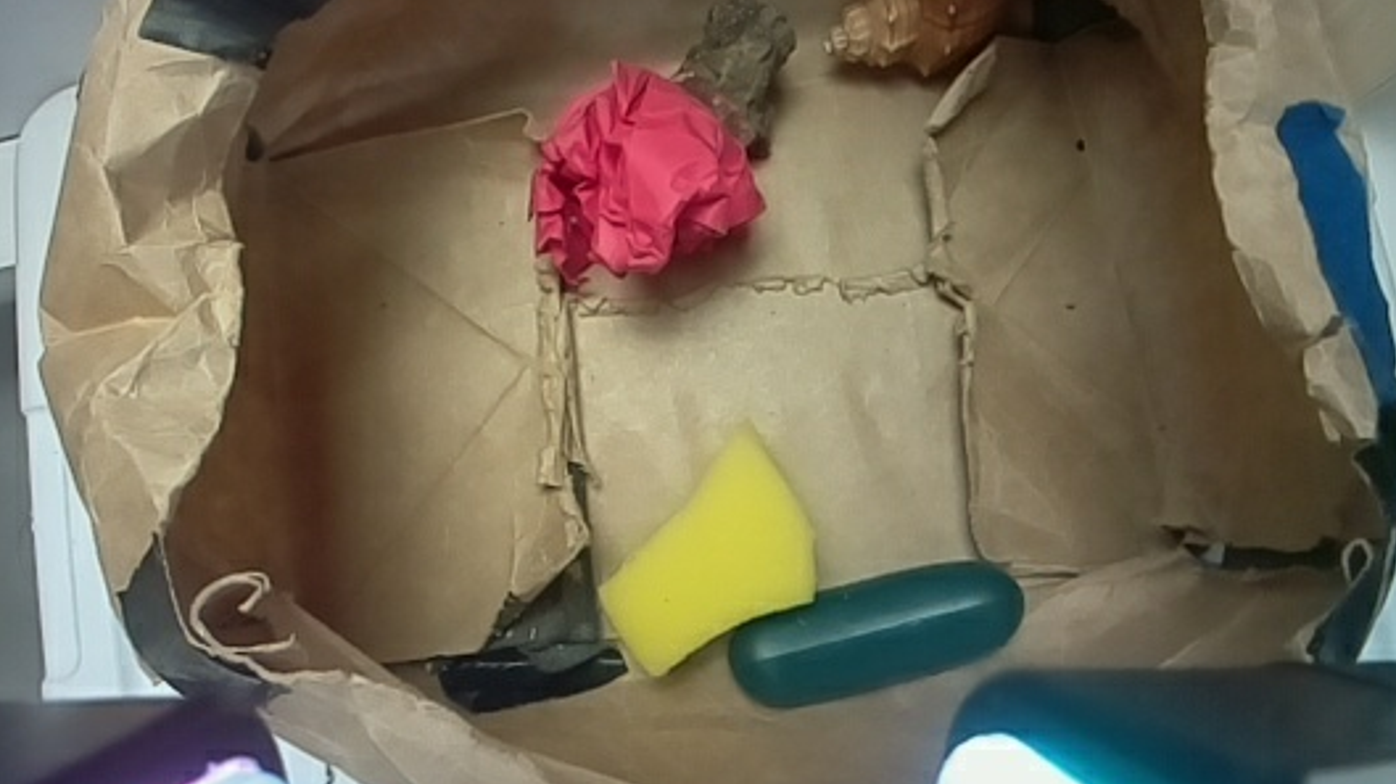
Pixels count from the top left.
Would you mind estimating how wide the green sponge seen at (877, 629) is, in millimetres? Somewhere near 26 millimetres.
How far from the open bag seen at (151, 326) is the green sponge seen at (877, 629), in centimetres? Approximately 17.5 centimetres.
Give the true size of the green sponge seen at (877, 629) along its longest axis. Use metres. My estimate is 0.074 metres.
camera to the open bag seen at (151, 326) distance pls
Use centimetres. 15.9 centimetres.
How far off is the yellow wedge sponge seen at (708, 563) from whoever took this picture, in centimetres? Depth: 21.1 centimetres.
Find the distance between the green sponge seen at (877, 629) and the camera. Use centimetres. That's 21.3 centimetres.
